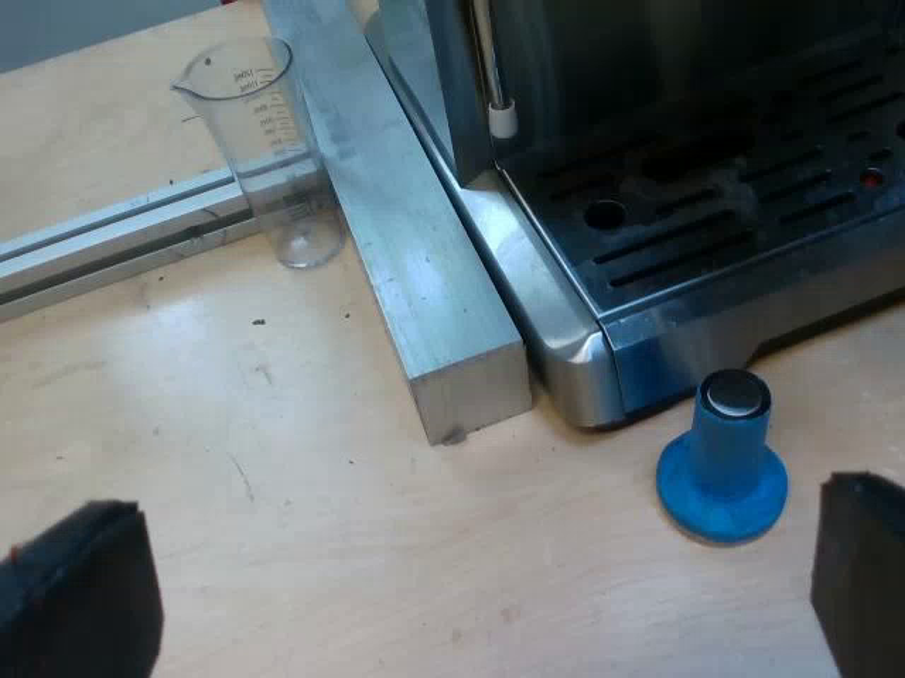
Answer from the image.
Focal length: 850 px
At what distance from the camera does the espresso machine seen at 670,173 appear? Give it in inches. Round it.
approx. 16 inches
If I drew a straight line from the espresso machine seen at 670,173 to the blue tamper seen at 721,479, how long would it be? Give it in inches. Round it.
approx. 6 inches
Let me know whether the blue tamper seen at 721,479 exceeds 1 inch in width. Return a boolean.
true
